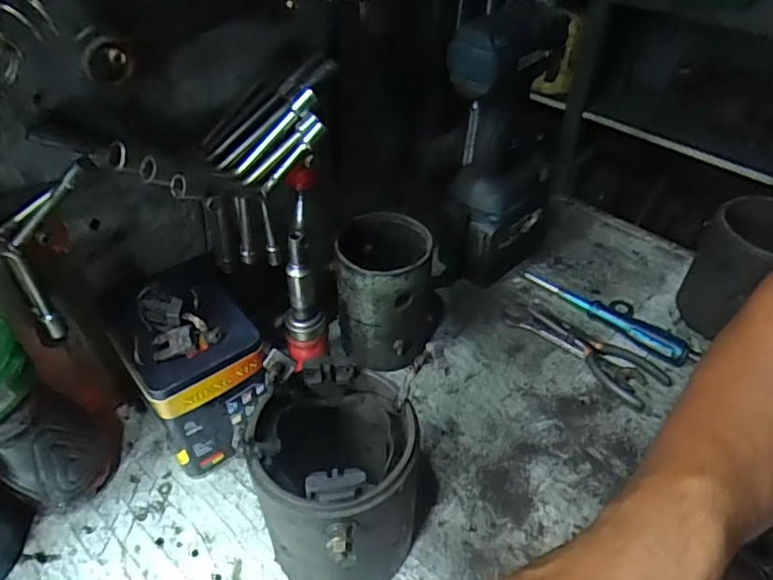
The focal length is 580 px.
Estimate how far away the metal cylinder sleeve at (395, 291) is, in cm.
58.3
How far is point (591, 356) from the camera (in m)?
0.59
